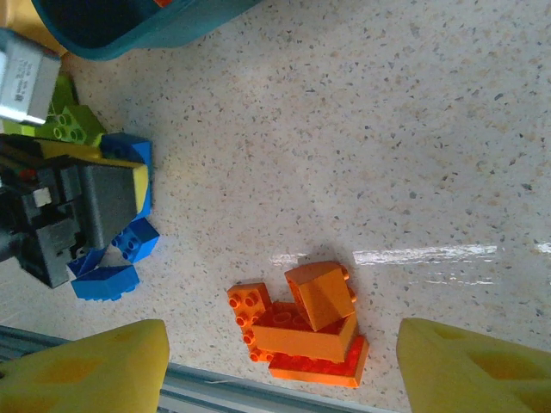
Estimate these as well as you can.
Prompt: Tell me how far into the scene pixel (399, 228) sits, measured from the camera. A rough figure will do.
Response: approx. 0.19 m

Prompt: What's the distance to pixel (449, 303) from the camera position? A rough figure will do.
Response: approx. 0.19 m

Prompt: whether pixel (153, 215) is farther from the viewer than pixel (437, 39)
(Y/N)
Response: Y

